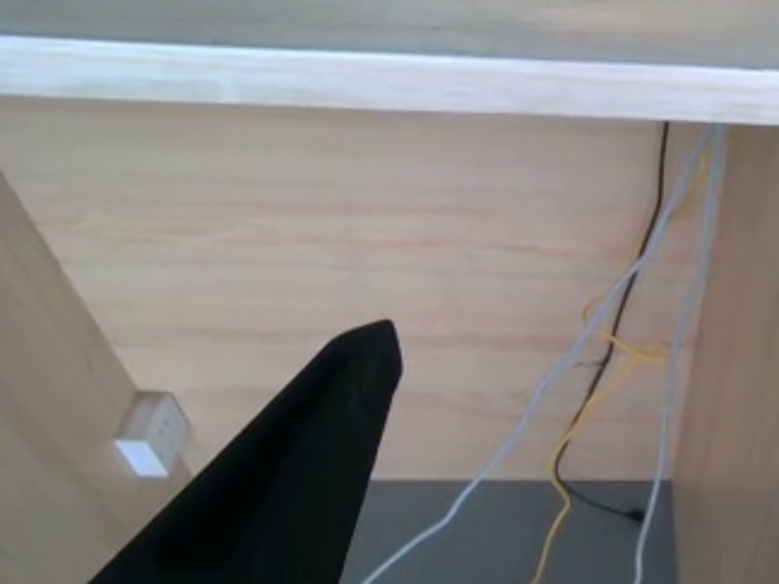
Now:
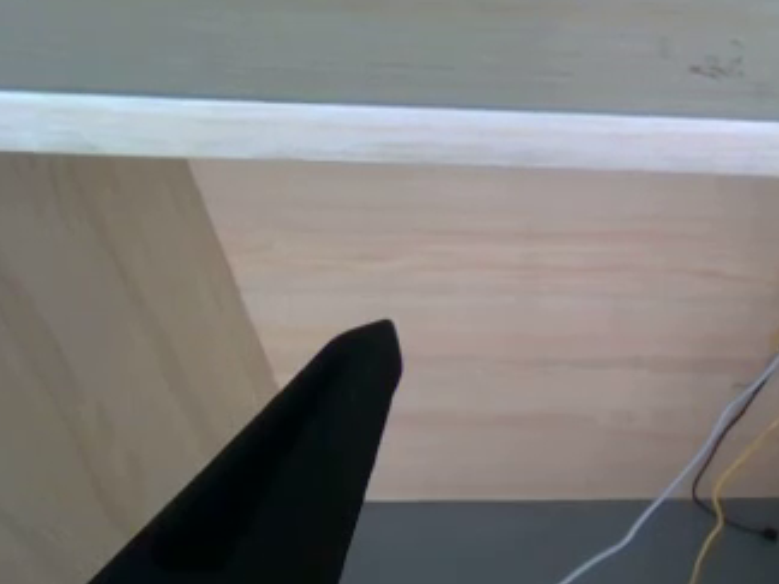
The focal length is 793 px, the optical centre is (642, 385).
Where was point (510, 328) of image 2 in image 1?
[341, 302]
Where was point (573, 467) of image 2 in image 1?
[434, 445]
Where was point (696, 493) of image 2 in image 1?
[563, 474]
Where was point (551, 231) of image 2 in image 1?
[360, 204]
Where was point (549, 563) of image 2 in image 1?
[408, 540]
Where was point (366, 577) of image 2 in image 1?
hidden
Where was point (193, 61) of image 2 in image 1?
out of view
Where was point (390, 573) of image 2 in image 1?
hidden
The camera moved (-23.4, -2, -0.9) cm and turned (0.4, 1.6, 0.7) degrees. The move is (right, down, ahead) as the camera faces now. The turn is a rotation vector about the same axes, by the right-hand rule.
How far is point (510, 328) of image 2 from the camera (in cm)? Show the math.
Match in image 1: (341, 302)
Lens distortion: small
Without the rotation = (341, 302) rotated by (-0.4, -1.6, -0.7) degrees = (315, 311)
Shift in x = 315 - 510 = -195 px
Pixels from centre = 315 - 642 = -327 px
Depth = (focal length * move right - pixels from centre * move ahead) / shift = (793 * (-23.4) - (-327) * (-0.9)) / (-195) = (-18556.2 - 294.3) / (-195) = -18850.5 / (-195) = 96.7 cm
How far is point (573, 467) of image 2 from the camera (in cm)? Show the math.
Match in image 1: (434, 445)
Lens distortion: small
Without the rotation = (434, 445) rotated by (-0.4, -1.6, -0.7) degrees = (411, 454)
Shift in x = 411 - 573 = -162 px
Pixels from centre = 411 - 642 = -231 px
Depth = (focal length * move right - pixels from centre * move ahead) / shift = (793 * (-23.4) - (-231) * (-0.9)) / (-162) = (-18556.2 - 207.9) / (-162) = -18764.1 / (-162) = 115.8 cm
